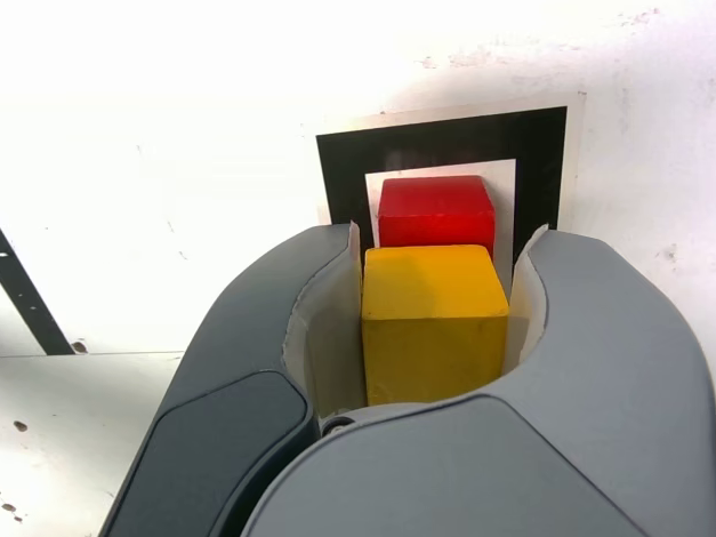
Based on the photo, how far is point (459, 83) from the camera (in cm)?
16.8

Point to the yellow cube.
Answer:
[437, 285]

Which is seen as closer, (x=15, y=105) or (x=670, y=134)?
(x=670, y=134)

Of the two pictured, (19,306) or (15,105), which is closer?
(15,105)

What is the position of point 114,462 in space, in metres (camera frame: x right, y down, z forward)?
(-0.174, 0.138, 0.313)

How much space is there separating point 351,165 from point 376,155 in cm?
1.1

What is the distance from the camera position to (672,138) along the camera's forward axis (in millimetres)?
169

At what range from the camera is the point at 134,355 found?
0.258 meters

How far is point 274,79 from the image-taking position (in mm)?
174

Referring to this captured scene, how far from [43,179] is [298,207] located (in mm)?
122

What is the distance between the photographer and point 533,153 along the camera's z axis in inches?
6.98

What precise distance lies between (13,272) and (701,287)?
341 millimetres

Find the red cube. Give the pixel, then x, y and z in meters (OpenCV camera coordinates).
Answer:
(437, 216), at (0.027, -0.018, 0.153)

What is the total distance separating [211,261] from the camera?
219 mm

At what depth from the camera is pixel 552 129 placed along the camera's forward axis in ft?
0.564

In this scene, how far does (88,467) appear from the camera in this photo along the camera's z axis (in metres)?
0.321

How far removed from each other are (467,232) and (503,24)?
75mm

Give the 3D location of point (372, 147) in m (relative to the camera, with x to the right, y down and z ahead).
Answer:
(0.006, -0.049, 0.183)

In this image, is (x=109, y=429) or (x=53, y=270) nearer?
(x=53, y=270)
